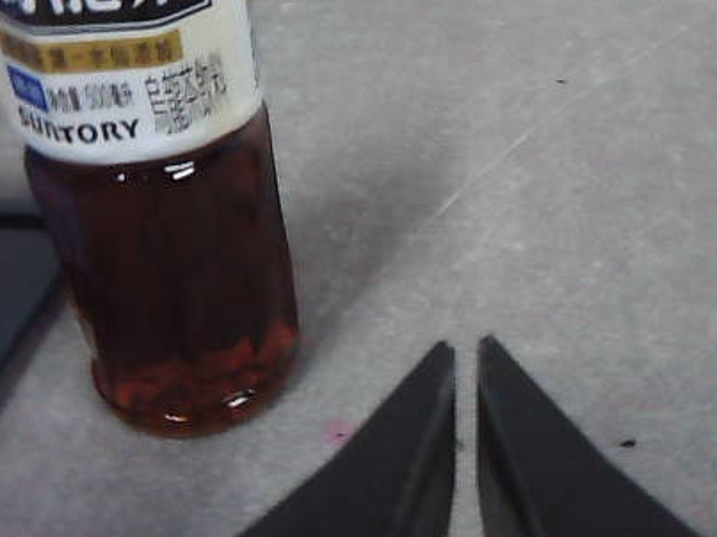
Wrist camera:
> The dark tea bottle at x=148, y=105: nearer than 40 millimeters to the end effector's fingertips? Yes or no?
no
